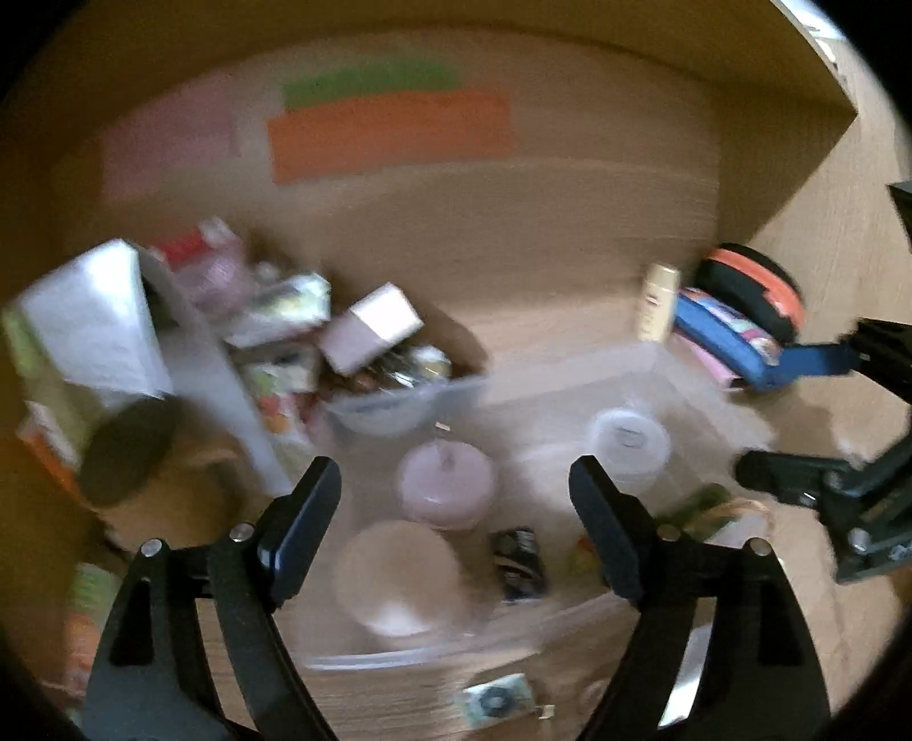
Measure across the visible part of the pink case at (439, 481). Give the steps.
Physical size ~ 6.3 cm
Endpoints: (398, 468), (494, 500)
Size in the image = sqrt((494 - 398)**2 + (500 - 468)**2) = 101 px
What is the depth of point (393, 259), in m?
0.292
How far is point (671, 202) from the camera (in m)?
0.327
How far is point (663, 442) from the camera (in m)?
0.216
